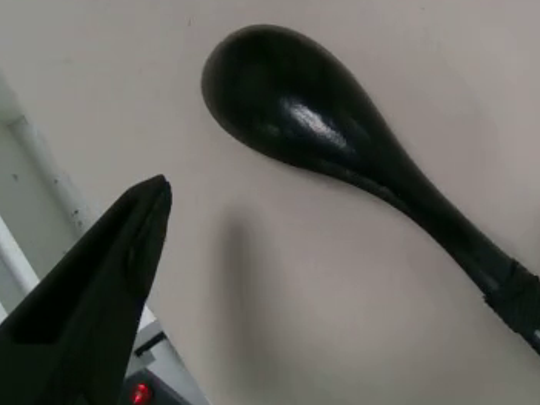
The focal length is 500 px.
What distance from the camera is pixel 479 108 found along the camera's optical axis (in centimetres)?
16.1

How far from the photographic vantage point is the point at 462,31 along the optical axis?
0.166m

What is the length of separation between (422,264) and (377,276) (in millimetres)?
15

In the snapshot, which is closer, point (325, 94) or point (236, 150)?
point (325, 94)

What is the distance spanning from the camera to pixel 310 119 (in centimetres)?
14.0

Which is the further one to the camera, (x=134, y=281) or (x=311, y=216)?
(x=311, y=216)

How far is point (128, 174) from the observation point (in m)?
0.170

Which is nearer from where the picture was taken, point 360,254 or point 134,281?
point 134,281

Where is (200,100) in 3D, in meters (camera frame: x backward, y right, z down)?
(-0.171, -0.023, -0.034)

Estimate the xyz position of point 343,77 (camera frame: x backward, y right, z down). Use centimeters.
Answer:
(-14.1, 2.1, -3.5)

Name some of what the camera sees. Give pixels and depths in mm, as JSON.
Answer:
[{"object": "spoon", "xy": [302, 105], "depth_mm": 141}]

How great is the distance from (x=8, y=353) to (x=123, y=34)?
5.09 inches

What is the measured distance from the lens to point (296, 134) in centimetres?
14.3

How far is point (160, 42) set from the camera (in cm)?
17.5

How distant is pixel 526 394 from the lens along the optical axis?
147 mm

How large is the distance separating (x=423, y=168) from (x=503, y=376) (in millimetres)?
70

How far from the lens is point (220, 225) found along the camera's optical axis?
164 millimetres

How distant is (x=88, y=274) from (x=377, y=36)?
0.405 ft
